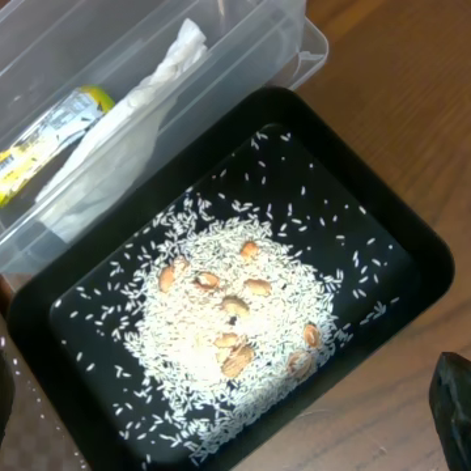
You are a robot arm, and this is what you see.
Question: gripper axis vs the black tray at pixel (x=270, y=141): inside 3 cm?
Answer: no

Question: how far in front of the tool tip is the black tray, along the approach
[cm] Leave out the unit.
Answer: 26.5

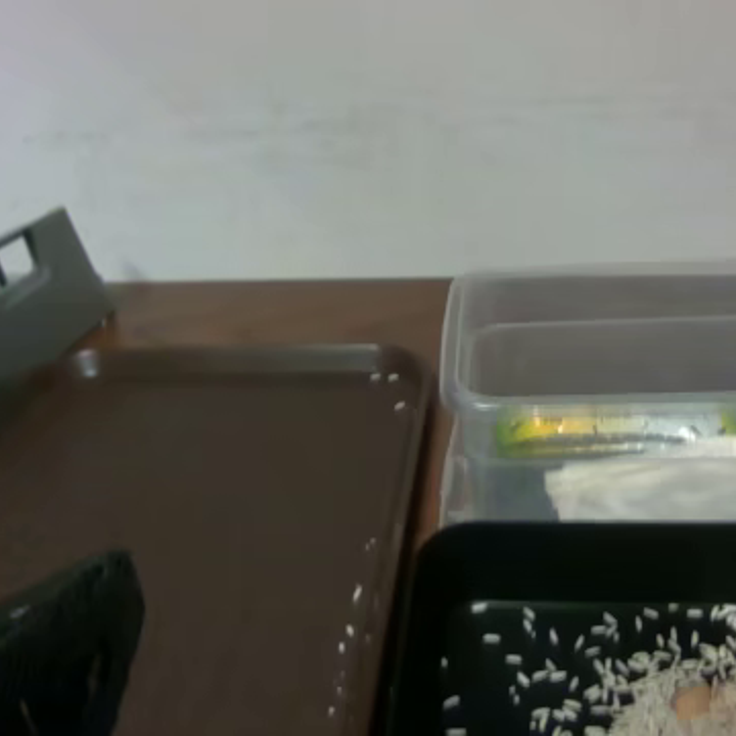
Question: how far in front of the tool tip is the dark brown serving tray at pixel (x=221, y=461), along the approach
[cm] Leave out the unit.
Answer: 26.3

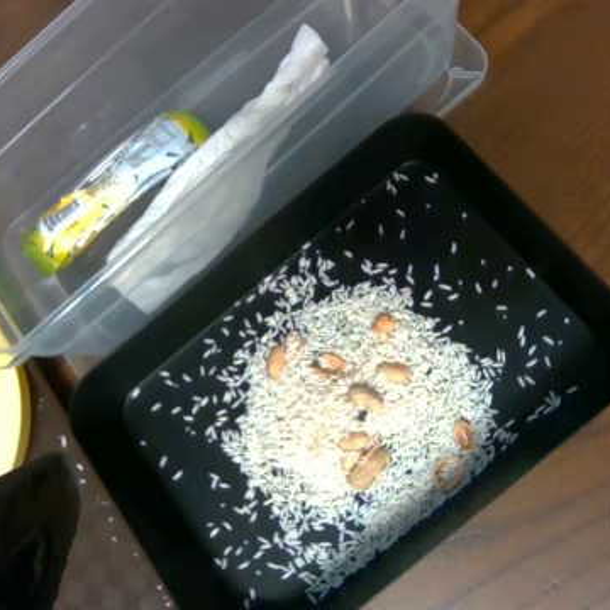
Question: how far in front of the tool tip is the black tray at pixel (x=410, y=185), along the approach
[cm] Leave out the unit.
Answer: 26.6

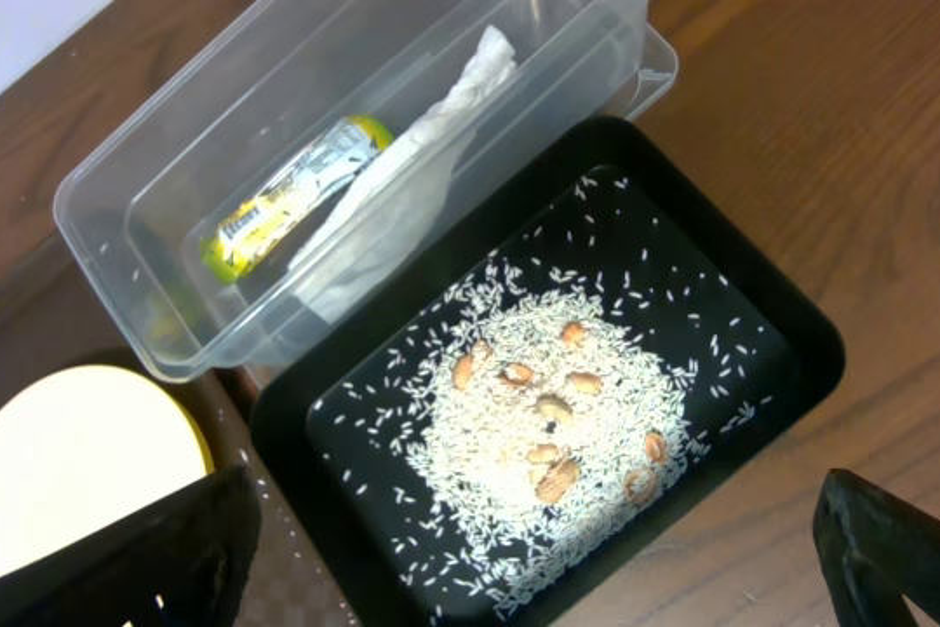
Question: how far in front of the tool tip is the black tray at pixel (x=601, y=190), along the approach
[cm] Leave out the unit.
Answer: 26.4

